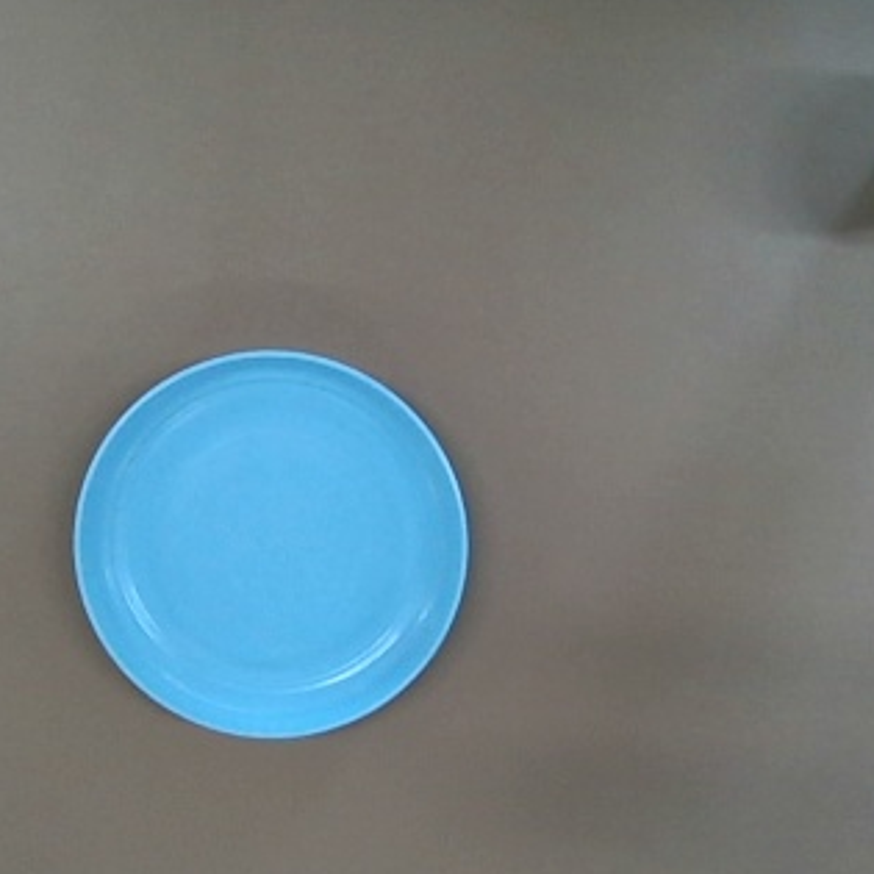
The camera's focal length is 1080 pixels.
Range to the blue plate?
I'd estimate 56.1 centimeters.

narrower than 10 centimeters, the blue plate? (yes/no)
No

